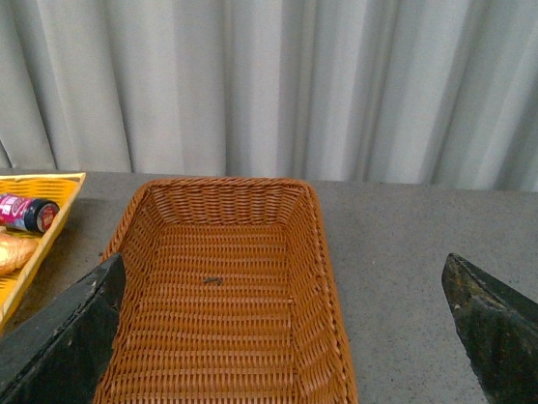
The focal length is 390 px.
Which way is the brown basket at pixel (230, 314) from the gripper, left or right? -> Left
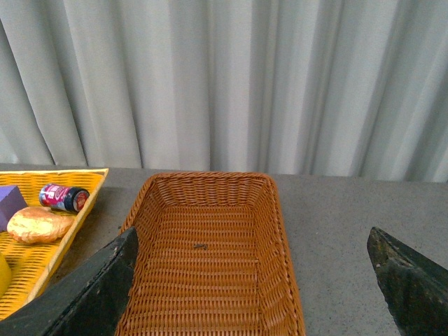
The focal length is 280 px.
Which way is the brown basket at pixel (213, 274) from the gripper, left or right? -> Left
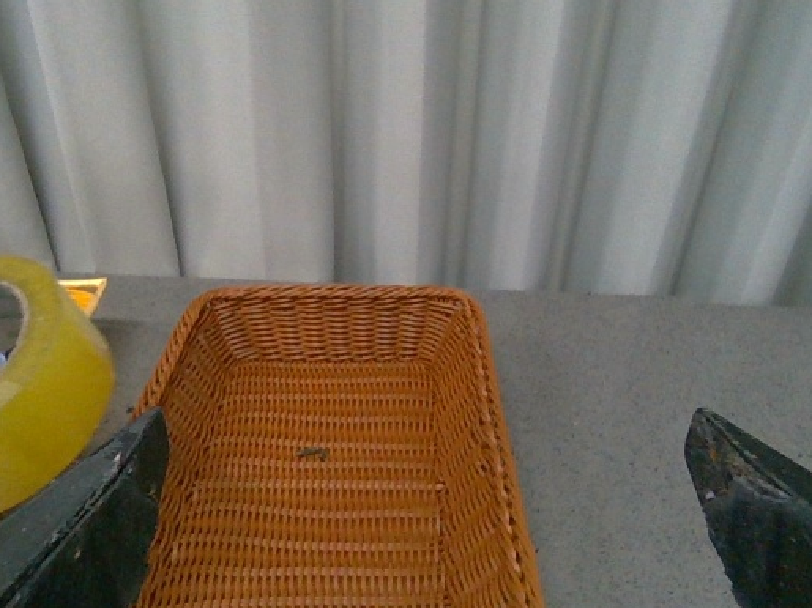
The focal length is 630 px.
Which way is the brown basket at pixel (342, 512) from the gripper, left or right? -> Left
